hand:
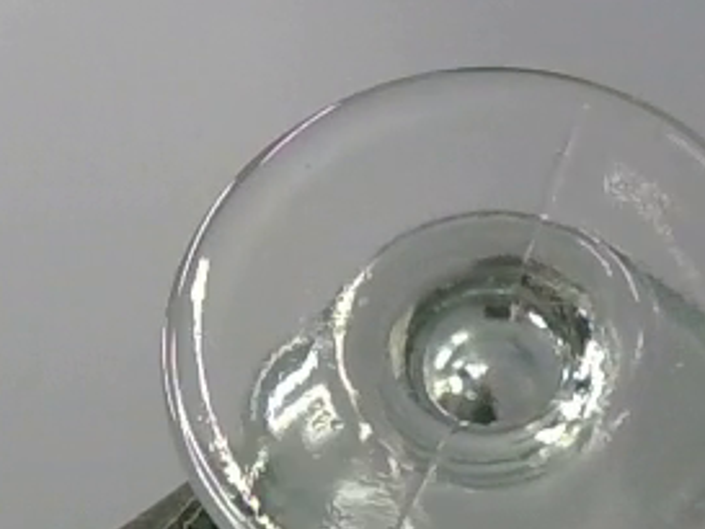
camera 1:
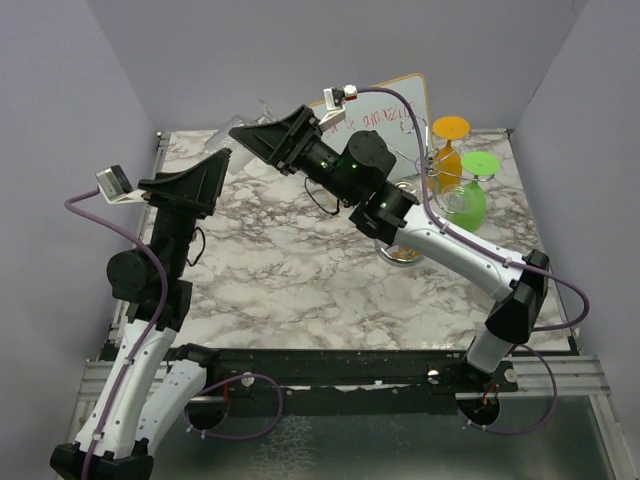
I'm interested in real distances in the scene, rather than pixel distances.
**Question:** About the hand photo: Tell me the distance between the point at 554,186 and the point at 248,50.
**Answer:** About 18.9 inches apart.

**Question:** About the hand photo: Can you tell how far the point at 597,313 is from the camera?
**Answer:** It's roughly 3.6 inches from the lens.

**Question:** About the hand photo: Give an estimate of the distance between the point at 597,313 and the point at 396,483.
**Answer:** It comes to 0.9 inches.

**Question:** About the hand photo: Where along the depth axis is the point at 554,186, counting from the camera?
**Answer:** Around 3.7 inches.

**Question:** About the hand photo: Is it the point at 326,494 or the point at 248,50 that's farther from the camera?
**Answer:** The point at 248,50, I'd say.

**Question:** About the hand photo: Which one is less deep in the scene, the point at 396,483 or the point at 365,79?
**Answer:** The point at 396,483 is closest.

